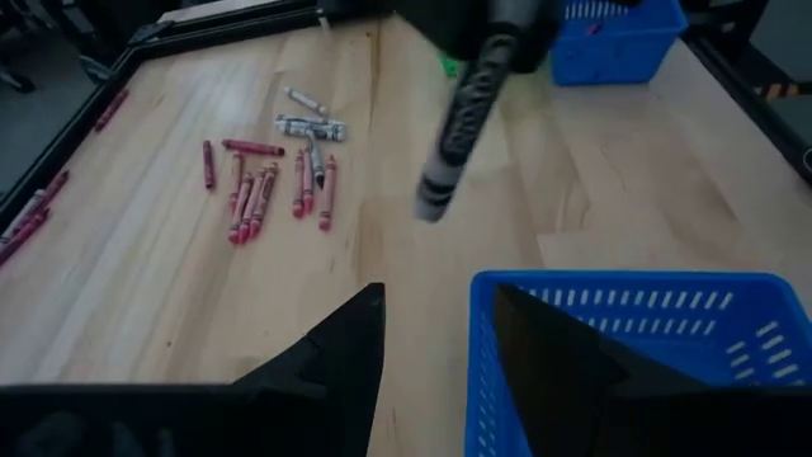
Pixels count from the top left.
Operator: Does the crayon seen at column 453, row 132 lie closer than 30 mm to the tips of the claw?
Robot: no
